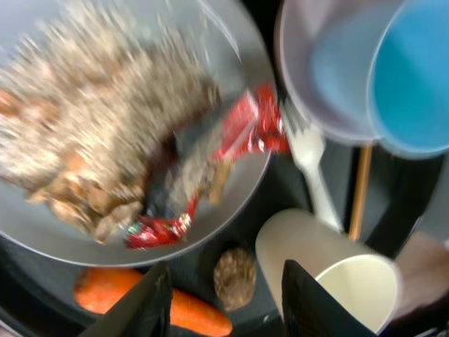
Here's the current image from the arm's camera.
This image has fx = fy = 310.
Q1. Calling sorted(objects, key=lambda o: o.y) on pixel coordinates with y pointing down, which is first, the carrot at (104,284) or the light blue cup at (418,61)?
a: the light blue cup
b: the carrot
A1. a

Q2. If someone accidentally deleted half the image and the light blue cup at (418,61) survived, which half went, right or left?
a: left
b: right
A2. a

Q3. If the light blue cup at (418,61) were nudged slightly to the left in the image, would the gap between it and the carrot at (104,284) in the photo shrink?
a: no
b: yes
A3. b

